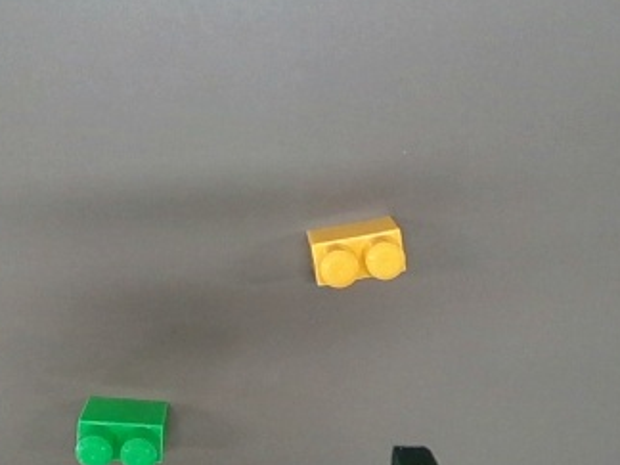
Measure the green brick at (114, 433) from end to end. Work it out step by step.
Real span: about 6.4 cm
Endpoints: (78, 431), (165, 438)
Span in pixels = sqrt((165 - 78)^2 + (438 - 431)^2) = 87 px
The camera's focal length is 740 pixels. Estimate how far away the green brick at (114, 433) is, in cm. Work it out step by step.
Distance = focal length * real span / span in pixels = 740 * 6.4 / 87 = 54.4 cm
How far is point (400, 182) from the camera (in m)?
0.539
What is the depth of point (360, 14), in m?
0.516
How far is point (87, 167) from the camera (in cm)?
54.0
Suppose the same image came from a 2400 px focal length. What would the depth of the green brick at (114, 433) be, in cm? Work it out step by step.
Distance = focal length * real span / span in pixels = 2400 * 6.4 / 87 = 176.6 cm
